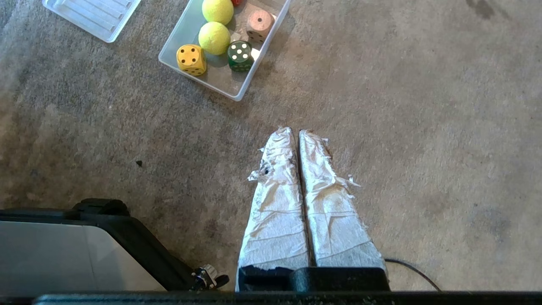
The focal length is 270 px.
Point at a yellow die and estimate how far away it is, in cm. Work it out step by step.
Position in the image: (191, 59)
Endpoints: (178, 64), (205, 57)
Size in pixels = √((205 − 178)² + (64 − 57)²) = 28 px
Real size ≈ 5.7 cm
Distance = focal length × real size ÷ size in pixels = 270 × 5.7 ÷ 28 = 55.0 cm
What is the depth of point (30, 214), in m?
0.361
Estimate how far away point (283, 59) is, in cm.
61.5
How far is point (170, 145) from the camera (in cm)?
59.7
